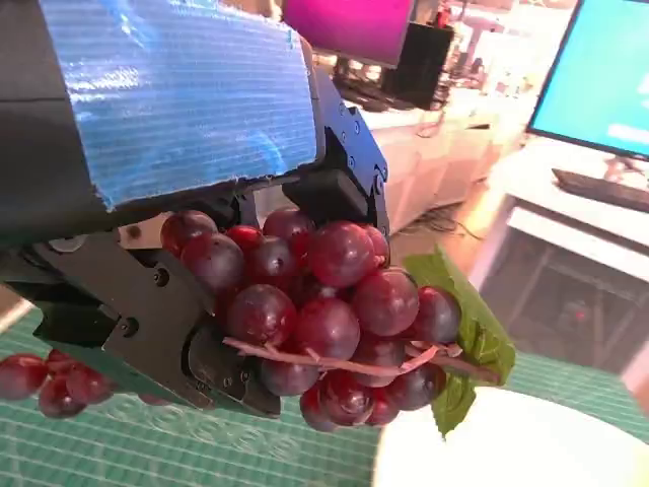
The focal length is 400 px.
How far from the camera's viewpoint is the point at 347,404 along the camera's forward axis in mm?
122

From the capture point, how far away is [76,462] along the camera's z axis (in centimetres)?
24.1

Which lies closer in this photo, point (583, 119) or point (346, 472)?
point (346, 472)

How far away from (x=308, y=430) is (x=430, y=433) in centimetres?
9.0

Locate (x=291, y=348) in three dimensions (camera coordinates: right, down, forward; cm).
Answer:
(-0.8, 2.7, 10.7)

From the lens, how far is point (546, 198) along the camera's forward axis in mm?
1003

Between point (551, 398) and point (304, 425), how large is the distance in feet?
0.818

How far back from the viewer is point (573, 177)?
1.081m

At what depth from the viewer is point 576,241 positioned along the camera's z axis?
1011 mm

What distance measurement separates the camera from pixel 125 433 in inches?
10.35

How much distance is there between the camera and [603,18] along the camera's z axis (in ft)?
3.080

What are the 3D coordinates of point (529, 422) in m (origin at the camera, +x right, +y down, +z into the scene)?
(0.158, 0.135, 0.302)

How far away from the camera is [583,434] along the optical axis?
295 millimetres

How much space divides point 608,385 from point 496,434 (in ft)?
0.666

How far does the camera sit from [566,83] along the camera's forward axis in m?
1.014

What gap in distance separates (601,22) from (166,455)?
122.9cm

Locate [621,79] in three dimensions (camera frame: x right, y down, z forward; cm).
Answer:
(73.7, -41.1, 97.3)

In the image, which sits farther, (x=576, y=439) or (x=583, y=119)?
(x=583, y=119)

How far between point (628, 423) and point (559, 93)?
0.925 m

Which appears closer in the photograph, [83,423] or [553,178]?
[83,423]
